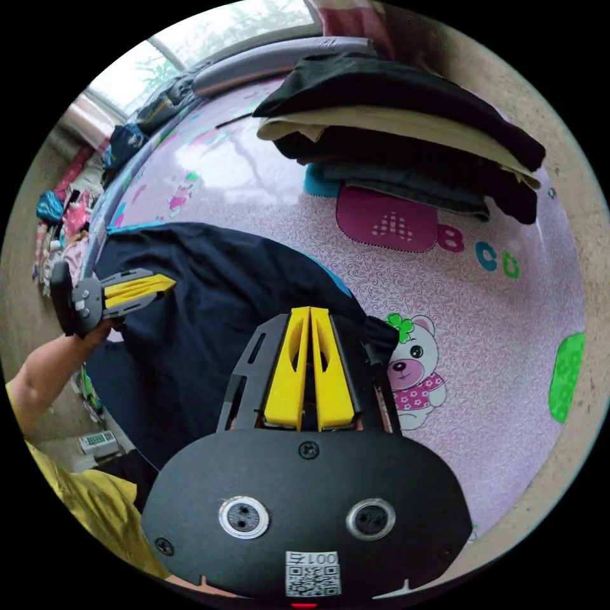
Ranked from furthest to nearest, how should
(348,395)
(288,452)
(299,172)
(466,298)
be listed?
(299,172) > (466,298) > (348,395) > (288,452)

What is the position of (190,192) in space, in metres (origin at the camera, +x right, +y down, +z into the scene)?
(-0.283, -0.287, 0.323)

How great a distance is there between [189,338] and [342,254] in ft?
0.847

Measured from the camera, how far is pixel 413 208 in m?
0.210

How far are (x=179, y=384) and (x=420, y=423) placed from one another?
0.365m

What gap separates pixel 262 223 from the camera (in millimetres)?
260

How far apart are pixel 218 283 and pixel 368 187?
0.847ft

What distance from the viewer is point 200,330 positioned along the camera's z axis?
0.771 feet

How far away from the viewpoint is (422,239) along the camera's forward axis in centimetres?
20.4

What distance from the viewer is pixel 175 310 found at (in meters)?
0.254

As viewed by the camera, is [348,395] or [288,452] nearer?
[288,452]

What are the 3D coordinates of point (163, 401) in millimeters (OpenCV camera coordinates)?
(-257, 163, 232)

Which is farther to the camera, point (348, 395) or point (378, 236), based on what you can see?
point (378, 236)

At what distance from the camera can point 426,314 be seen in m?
0.195

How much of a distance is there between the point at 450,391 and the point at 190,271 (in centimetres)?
43.0

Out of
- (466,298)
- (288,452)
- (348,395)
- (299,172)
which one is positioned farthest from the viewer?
(299,172)

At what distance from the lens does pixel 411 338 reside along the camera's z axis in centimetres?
19.6

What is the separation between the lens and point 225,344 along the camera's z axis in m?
0.224

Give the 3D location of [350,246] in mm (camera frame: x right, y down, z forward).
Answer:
(58, -85, 226)

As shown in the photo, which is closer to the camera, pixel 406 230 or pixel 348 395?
pixel 348 395

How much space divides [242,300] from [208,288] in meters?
0.069

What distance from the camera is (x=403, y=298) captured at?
0.203 meters

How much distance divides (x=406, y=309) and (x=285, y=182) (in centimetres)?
28.0
